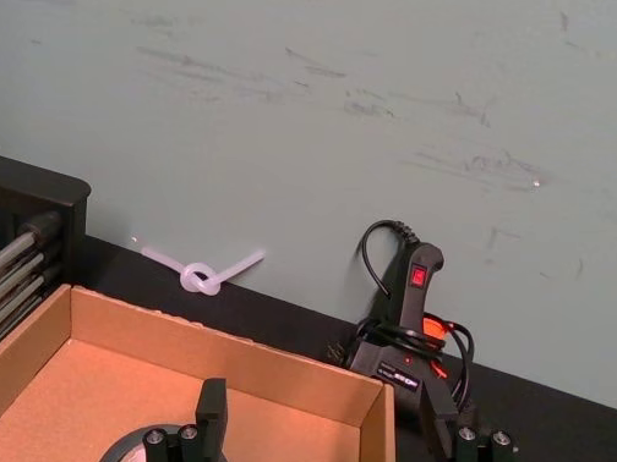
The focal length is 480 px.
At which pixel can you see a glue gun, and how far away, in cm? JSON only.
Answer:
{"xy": [409, 317], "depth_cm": 30.2}

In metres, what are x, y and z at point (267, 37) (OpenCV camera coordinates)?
(-0.025, -0.118, 0.298)

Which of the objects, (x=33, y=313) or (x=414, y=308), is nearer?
(x=33, y=313)

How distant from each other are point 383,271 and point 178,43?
20.8cm

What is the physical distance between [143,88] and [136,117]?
0.073 feet

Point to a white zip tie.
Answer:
(203, 276)

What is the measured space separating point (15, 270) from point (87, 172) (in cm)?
14.2

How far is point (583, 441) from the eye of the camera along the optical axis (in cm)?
32.9

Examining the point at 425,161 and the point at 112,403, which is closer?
the point at 112,403

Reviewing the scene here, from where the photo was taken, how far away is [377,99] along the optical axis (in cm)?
30.0

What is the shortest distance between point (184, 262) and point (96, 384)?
0.134 m

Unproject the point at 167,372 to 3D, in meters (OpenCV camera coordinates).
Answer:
(-0.087, 0.087, 0.291)

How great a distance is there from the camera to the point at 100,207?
0.380 meters

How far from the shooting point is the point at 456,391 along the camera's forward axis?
0.936 ft

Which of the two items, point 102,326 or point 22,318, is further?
point 102,326

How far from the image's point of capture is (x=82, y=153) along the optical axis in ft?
1.187

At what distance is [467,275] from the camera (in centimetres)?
34.2

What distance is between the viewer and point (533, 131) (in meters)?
0.291

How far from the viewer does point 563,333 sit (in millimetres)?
348
